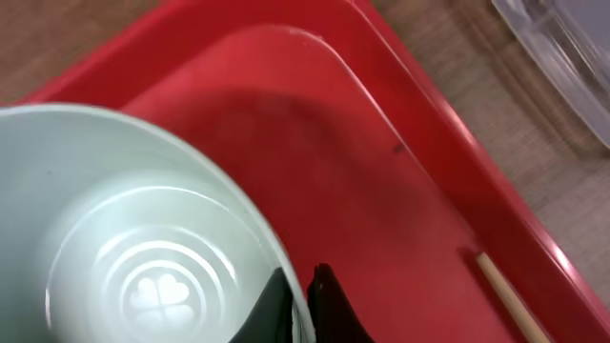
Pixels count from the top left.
Distance between the point at (42, 137) and the point at (288, 38) please
Measure in inches. Format: JSON

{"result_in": 3.4}

Distance between the point at (428, 29) and the point at (467, 231) please
Measure in inches. Format: JSON

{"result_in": 3.1}

Distance between the point at (323, 173) and the point at (549, 46) please
Measure in inches. Format: JSON

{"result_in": 3.8}

In this picture, how far from the camera is the point at (549, 46), in inches? Format: JSON

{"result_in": 4.5}

Is the point at (323, 173) in excess of 6.8 in from the lens? Format: JSON

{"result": false}

I'm checking: the point at (428, 29) further than 10 in from the camera? Format: JSON

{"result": false}

Does the point at (288, 38) or the point at (42, 137) sit farther from the camera? Format: JSON

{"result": "point at (288, 38)"}

Where along the depth axis is the point at (54, 252), counting from the camera, in inches? Format: JSON

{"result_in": 4.1}

